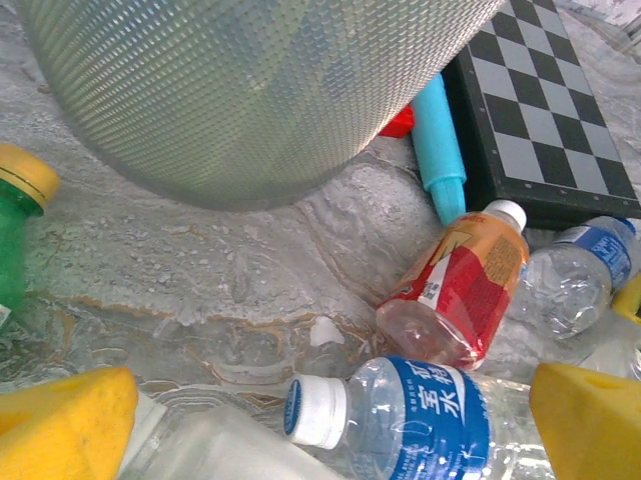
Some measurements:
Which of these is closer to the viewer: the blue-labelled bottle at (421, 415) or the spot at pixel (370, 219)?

the blue-labelled bottle at (421, 415)

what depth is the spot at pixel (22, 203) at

0.167 metres

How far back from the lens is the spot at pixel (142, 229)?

0.217 metres

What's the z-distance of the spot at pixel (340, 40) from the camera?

0.121 metres

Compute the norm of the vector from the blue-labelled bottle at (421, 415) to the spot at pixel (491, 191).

0.175 metres

